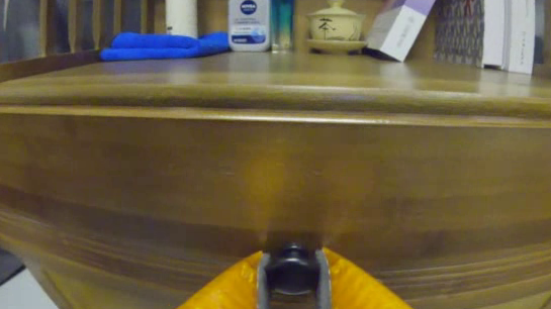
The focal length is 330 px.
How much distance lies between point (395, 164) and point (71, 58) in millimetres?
349

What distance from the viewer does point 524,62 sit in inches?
10.71

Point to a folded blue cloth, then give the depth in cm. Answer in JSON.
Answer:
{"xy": [162, 47], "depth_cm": 34.8}

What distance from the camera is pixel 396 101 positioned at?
0.454ft

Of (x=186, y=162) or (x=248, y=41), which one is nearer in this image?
(x=186, y=162)

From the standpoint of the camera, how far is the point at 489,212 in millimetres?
142

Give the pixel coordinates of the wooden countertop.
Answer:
(302, 84)

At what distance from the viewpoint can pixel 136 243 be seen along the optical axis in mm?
176

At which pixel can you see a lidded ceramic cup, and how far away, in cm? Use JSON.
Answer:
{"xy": [335, 26], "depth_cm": 37.6}

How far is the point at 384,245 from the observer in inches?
6.05

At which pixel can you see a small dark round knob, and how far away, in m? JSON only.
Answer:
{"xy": [294, 270], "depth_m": 0.136}

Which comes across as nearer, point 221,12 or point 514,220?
point 514,220

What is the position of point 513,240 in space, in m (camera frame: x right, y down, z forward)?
(0.138, 0.064, 0.148)

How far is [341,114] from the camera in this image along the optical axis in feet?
0.458

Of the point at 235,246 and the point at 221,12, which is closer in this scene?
the point at 235,246

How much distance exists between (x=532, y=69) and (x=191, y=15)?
0.445 meters

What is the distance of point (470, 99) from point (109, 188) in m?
0.194

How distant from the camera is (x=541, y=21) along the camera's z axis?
0.241 m

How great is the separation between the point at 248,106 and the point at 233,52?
331mm

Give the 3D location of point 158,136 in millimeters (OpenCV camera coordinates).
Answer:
(-55, -9, 146)

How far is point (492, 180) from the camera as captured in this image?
13.5 centimetres
